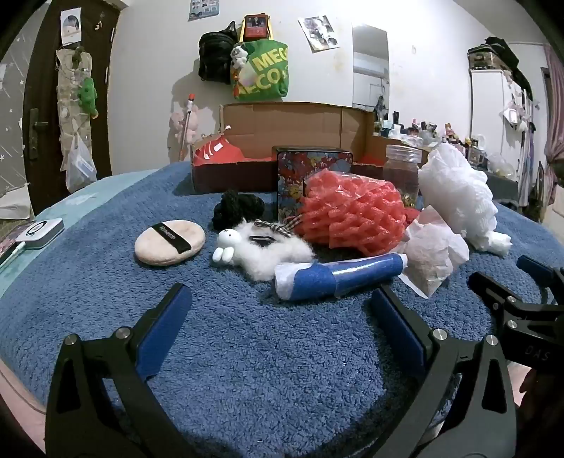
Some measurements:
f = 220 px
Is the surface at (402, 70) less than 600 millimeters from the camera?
no
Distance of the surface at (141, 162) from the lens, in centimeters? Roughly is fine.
It's 128 centimeters away.
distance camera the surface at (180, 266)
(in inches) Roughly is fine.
5 inches, roughly.
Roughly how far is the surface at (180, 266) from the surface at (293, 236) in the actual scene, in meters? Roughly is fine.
Approximately 0.08 meters.
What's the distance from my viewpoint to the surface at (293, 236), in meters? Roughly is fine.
0.15 meters.
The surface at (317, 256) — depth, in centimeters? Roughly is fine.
About 14 centimeters from the camera.
